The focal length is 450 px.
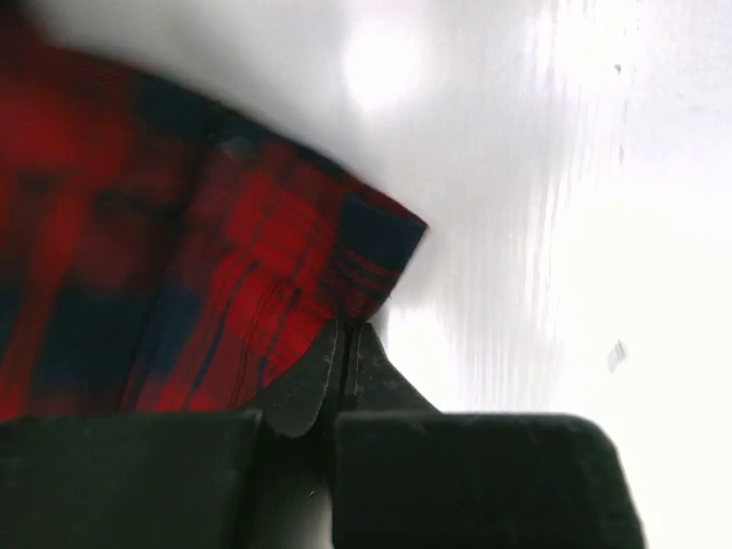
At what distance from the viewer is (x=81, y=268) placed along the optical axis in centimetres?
20.4

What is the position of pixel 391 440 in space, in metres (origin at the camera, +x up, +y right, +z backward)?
(-0.012, 0.002, -0.033)

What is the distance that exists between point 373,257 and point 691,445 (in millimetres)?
174

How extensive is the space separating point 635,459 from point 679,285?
0.087m

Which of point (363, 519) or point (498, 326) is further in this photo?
point (498, 326)

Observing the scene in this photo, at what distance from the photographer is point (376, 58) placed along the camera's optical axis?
7.18 inches

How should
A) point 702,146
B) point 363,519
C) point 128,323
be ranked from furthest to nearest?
point 128,323 > point 702,146 > point 363,519

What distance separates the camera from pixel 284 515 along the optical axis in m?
0.053

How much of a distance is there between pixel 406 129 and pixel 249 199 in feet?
0.240

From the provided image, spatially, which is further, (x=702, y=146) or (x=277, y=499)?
(x=702, y=146)

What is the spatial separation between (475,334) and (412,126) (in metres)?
0.097

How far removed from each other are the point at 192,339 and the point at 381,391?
151 mm

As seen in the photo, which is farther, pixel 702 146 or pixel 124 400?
pixel 124 400

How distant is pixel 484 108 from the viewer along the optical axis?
182 mm

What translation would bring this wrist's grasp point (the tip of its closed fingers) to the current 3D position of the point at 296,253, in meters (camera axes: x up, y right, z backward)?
(0.028, -0.025, -0.044)

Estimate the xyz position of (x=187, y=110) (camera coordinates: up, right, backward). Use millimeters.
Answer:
(74, -79, -192)

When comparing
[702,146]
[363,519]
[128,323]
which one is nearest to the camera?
[363,519]

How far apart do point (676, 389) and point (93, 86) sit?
29.2cm

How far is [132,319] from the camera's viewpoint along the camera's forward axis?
211 millimetres

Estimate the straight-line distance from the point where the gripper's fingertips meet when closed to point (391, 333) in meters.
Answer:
0.065

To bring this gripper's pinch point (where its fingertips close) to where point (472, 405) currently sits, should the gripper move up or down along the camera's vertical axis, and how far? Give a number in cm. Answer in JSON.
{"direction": "down", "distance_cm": 4.4}

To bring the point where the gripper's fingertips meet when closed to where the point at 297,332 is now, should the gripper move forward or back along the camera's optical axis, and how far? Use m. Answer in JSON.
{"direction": "forward", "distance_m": 0.049}

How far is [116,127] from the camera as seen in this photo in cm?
19.4

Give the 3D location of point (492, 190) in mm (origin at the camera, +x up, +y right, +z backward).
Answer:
(38, 52, -190)

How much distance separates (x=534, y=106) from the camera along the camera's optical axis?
0.179m

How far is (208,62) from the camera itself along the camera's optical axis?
0.626 feet

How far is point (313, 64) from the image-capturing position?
7.33 inches
